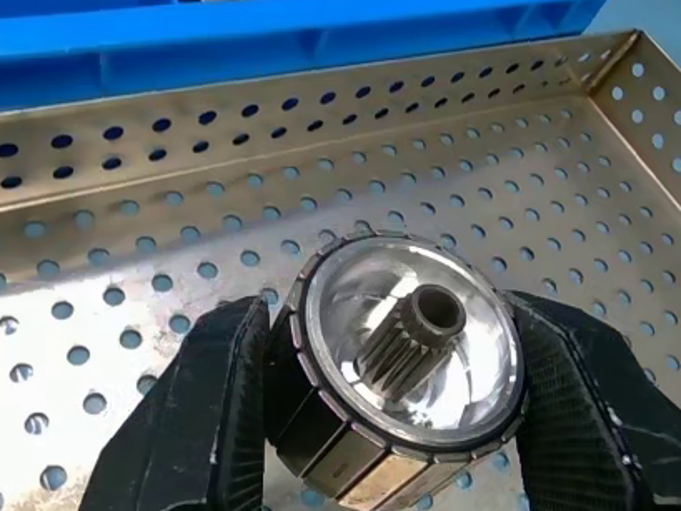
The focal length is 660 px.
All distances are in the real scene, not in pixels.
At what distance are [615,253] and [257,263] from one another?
149 millimetres

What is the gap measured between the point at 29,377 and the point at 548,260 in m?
0.187

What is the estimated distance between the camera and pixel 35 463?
0.163 m

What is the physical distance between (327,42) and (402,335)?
0.502 ft

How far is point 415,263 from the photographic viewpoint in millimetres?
94

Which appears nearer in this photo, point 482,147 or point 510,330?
point 510,330

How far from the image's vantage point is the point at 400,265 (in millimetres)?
93

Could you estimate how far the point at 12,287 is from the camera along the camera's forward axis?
0.184 metres

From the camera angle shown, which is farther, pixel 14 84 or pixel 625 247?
pixel 625 247

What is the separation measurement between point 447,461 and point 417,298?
1.9 cm

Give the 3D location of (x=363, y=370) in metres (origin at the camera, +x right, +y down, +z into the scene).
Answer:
(0.003, 0.015, 0.085)

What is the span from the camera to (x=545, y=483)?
8.0 cm

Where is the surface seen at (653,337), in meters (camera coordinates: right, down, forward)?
(0.118, 0.031, 0.255)

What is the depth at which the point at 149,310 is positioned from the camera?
0.637 feet

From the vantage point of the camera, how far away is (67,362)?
0.178 m

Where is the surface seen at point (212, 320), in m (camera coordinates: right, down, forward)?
(-0.016, 0.008, 0.084)

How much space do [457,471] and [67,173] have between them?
0.158 m

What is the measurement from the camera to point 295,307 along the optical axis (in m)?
0.086

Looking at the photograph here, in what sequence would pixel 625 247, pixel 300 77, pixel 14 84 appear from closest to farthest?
pixel 14 84 < pixel 300 77 < pixel 625 247

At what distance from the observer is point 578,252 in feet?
0.873

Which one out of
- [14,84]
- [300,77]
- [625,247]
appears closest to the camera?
[14,84]

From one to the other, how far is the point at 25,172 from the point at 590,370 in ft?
0.552

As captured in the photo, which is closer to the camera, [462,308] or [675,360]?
[462,308]
